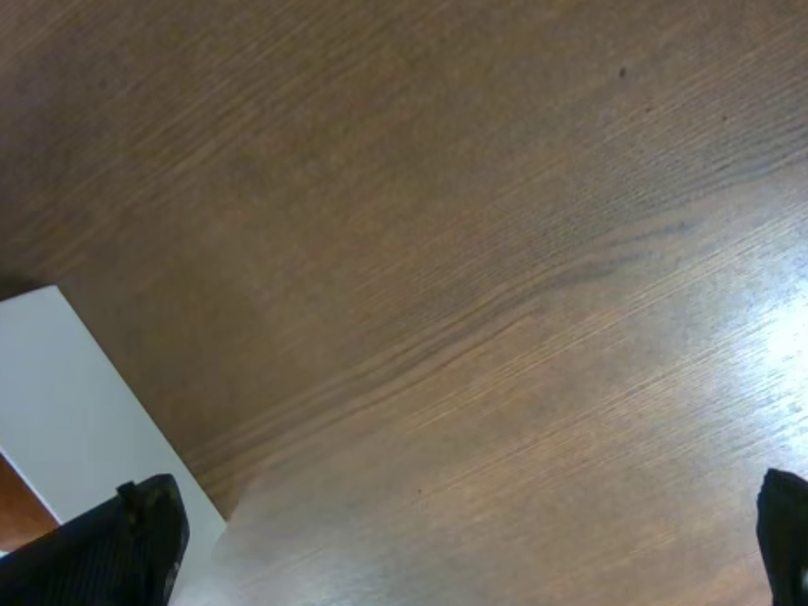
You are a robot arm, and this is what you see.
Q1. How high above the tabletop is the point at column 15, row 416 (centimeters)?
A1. 7.9

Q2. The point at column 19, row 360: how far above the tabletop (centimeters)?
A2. 5.6

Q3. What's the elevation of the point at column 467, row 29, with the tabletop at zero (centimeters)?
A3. 0.0

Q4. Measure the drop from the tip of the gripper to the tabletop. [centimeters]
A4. 23.9

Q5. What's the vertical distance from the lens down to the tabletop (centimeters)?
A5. 32.1

